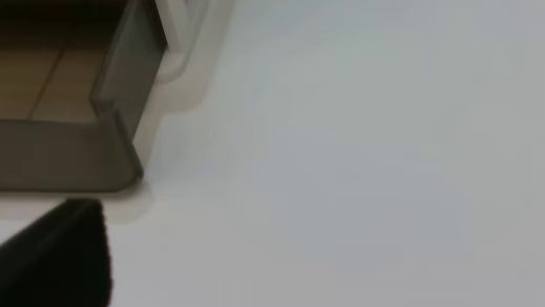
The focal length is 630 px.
| L/R offset from the fingertips to the drawer @ [59, 85] | left by 0.219 meters |
| remaining gripper advance to the drawer @ [59, 85] | 0.358 meters |
